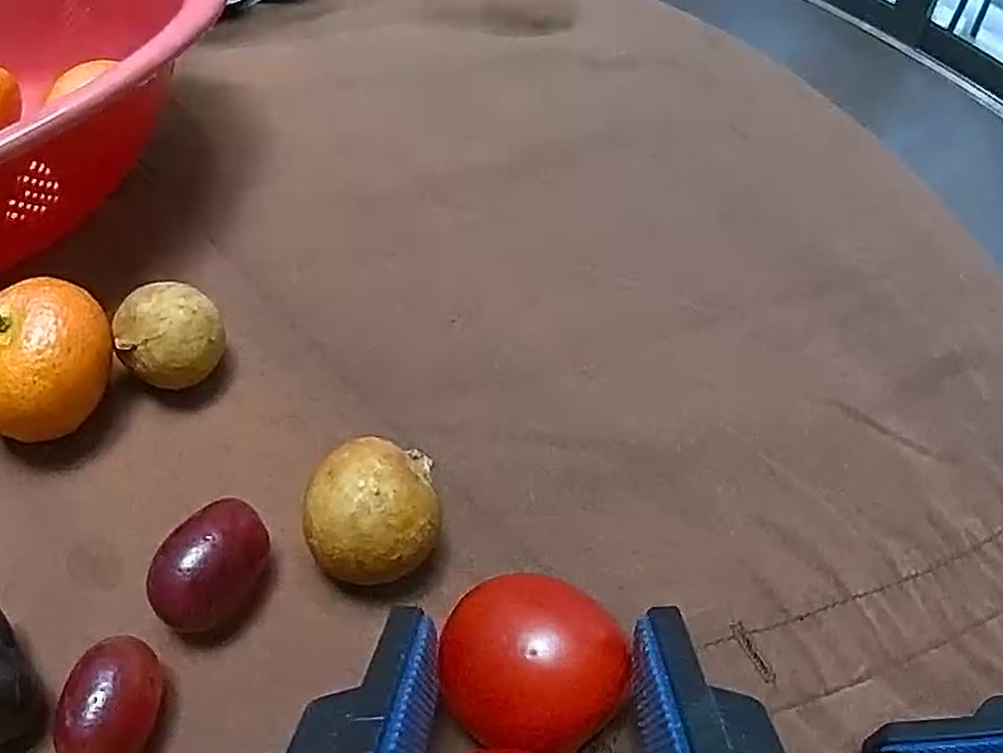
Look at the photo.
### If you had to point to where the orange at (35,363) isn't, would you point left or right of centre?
Right

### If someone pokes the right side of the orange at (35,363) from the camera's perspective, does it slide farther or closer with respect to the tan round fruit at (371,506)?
Farther

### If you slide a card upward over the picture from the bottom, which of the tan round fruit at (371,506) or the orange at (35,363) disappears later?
The orange

